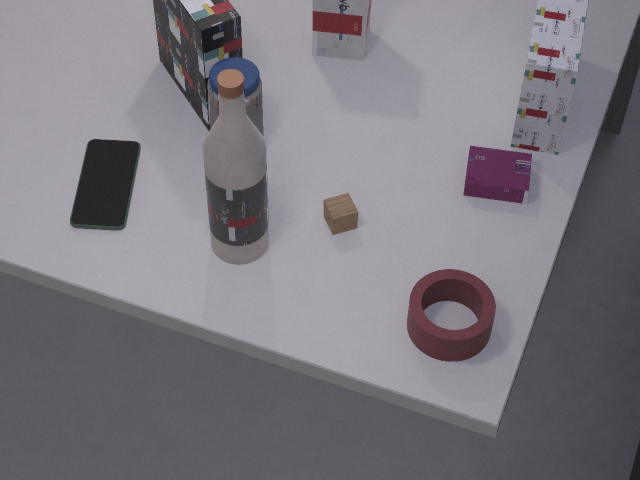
From the viewpoint of this photo, the box at (x=498, y=174) is 1.75 m away.
The z-distance from the camera to the bottle at (x=236, y=178) is 1.55 m.
Relative to the camera, the point at (x=88, y=178) sits at a depth of 1.76 m.
